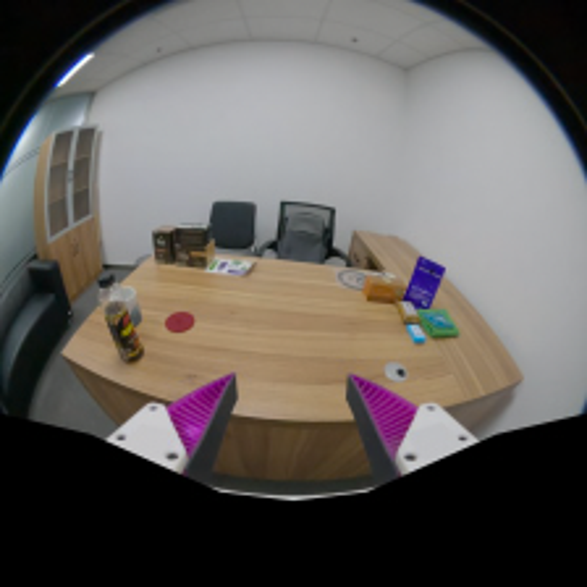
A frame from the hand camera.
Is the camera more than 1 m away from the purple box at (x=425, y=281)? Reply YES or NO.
NO.

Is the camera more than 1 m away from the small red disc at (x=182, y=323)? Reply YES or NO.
NO.

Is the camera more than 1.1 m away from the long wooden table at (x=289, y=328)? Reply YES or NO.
NO.

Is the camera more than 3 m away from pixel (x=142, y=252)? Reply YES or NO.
NO.

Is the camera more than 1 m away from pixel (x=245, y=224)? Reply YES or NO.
YES.

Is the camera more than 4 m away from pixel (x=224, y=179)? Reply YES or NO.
NO.

